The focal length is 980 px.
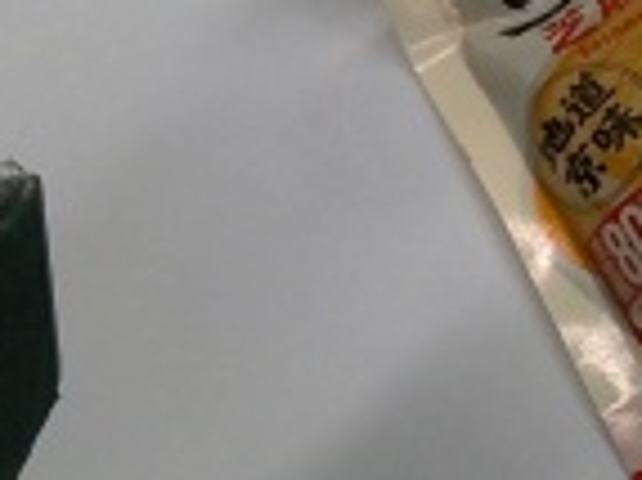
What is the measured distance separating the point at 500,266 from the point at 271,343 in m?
0.039

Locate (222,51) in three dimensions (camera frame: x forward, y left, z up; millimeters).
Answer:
(190, 19, 37)

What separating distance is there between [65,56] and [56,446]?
8.0 cm

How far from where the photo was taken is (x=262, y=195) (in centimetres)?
17.3

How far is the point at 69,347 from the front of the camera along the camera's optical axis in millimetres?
166

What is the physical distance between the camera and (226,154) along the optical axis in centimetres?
17.9

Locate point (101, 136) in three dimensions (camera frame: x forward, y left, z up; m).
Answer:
(0.185, 0.042, 0.020)

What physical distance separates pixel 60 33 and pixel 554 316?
0.377 ft

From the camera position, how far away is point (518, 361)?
0.152 m

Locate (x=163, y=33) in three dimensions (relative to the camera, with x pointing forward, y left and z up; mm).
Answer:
(195, 32, 42)

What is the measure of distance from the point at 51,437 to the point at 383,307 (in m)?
0.057

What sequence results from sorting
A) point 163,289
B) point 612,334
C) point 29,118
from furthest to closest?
point 29,118 → point 163,289 → point 612,334

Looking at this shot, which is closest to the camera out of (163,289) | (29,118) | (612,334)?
(612,334)

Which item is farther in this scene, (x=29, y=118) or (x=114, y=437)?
(x=29, y=118)

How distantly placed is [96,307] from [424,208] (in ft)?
0.192

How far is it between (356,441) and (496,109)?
0.062 meters

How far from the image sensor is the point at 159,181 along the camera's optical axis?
0.585ft

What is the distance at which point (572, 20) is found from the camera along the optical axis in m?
0.162

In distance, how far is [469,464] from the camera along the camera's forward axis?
14.6 centimetres

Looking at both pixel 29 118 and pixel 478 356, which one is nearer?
pixel 478 356

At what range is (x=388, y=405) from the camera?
0.499ft

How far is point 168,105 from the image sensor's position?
0.186 m
